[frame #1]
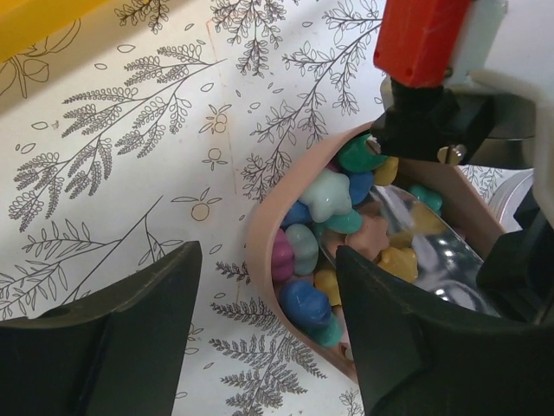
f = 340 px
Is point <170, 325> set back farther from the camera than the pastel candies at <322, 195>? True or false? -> false
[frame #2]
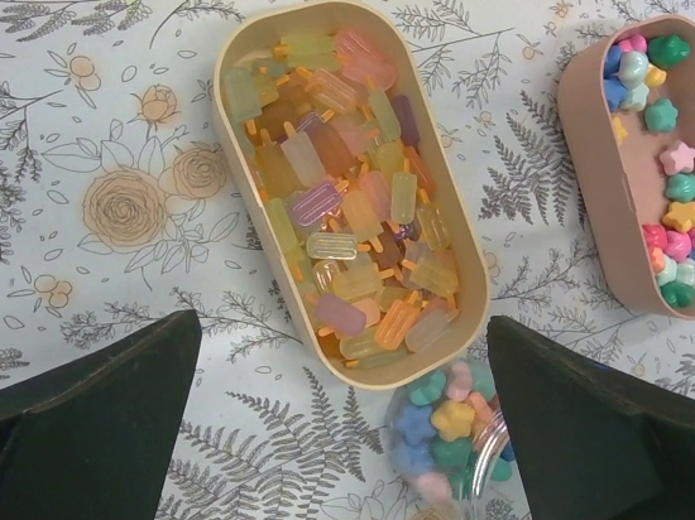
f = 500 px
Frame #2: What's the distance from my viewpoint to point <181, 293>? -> Roughly 0.255 m from the viewpoint.
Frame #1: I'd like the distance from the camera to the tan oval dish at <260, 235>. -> The depth is 0.139 m.
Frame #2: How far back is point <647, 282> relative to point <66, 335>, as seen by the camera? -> 0.065 m behind.
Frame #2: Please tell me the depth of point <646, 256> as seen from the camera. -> Roughly 0.298 m from the viewpoint.
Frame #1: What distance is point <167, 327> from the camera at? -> Point <167, 327> sits about 0.105 m away.
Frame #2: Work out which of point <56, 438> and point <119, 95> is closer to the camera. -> Point <56, 438> is closest.
